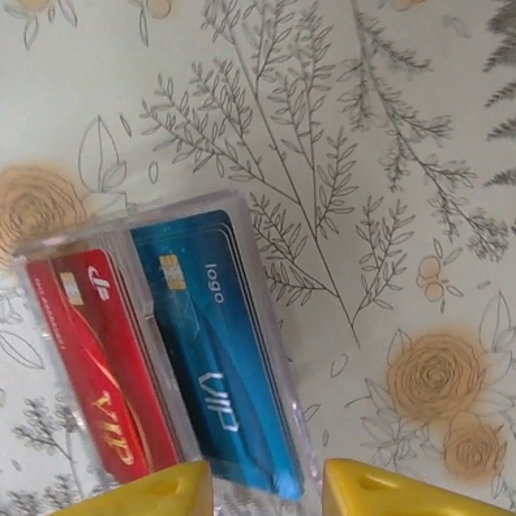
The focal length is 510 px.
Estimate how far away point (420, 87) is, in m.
0.192
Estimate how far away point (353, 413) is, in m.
0.216
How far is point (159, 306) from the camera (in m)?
0.155
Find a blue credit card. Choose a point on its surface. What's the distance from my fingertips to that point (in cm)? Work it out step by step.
Where the fingertips would meet: at (269, 484), depth ≈ 9.3 cm
Blue credit card: at (205, 310), depth ≈ 14.7 cm
Forward = object depth - fingertip depth = 14.7 - 9.3 = 5.4 cm
Right of the fingertips ≈ -1.8 cm
Down from the fingertips ≈ -3.0 cm
Total distance = √(forward² + right² + down²) = √(5.4² + (-1.8)² + (-3.0)²) = 6.4 cm
